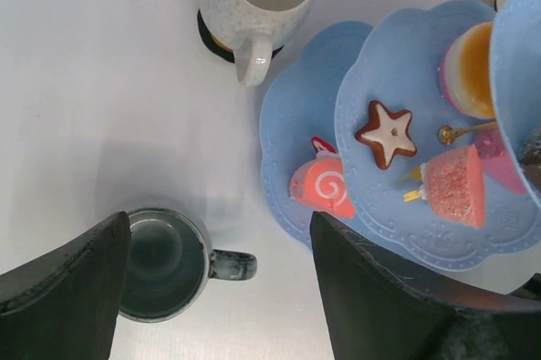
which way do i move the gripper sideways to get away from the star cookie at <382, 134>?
Left.

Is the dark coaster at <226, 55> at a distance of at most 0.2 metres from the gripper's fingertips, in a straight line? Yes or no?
No.

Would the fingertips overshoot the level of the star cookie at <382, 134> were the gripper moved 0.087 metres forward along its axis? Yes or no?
No.

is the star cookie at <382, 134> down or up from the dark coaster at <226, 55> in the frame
Down.

